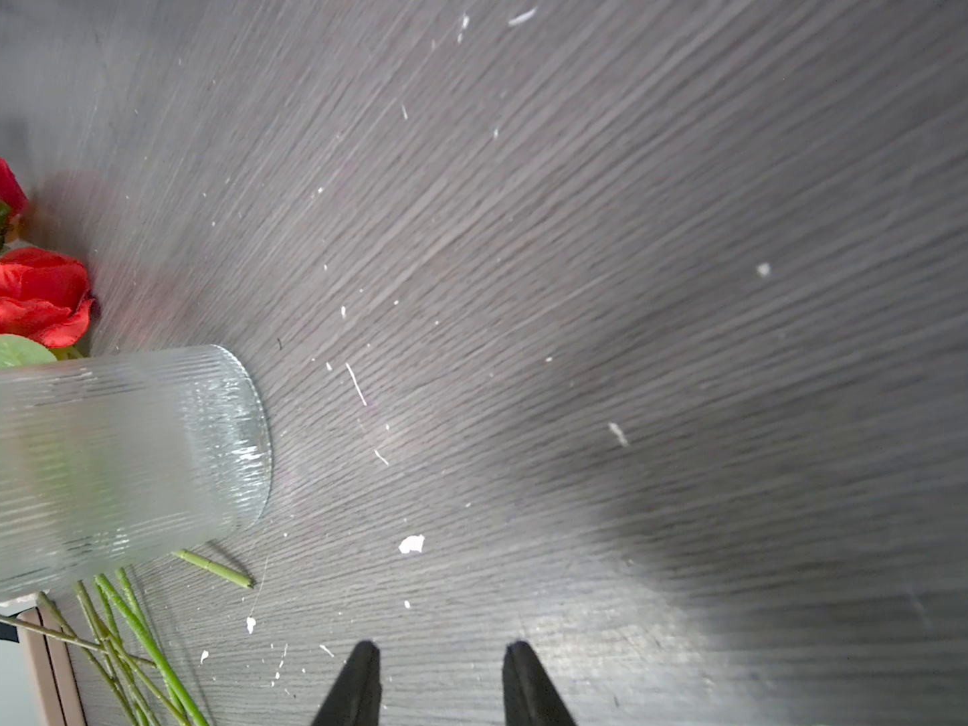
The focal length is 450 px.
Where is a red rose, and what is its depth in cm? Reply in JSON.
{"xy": [25, 291], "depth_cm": 28.2}
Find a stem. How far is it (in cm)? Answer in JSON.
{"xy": [221, 570], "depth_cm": 22.7}
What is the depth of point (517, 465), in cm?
12.5
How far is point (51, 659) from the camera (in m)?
0.496
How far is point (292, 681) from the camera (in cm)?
21.9
